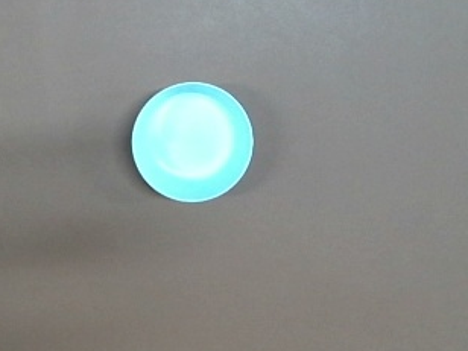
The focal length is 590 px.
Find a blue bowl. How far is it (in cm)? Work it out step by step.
Position in the image: (193, 131)
Endpoints: (132, 142), (252, 142)
Span in the image = 252 - 132 = 120 px
Physical span: about 12.2 cm
Distance from the camera = focal length * physical span / span in the image = 590 * 12.2 / 120 = 60.0 cm
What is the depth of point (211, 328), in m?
0.671
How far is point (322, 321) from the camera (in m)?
0.668
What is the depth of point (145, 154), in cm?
60.6
